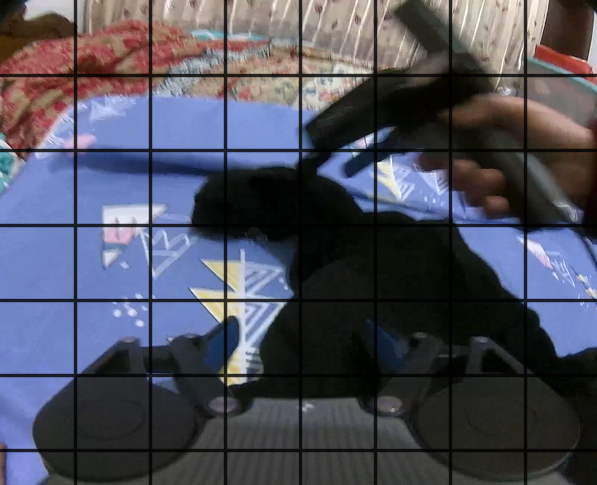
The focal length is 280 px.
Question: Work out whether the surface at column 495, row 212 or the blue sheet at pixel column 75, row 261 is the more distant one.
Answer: The blue sheet at pixel column 75, row 261.

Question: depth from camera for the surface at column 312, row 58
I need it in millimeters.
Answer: ~705 mm.

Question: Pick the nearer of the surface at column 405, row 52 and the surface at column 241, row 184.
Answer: The surface at column 241, row 184.

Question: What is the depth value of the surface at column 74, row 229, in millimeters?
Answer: ~231 mm.

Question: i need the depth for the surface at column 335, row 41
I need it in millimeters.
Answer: ~916 mm.

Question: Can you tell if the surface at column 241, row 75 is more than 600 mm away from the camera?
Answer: No.

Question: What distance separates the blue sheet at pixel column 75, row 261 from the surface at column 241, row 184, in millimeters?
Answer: ~183 mm.

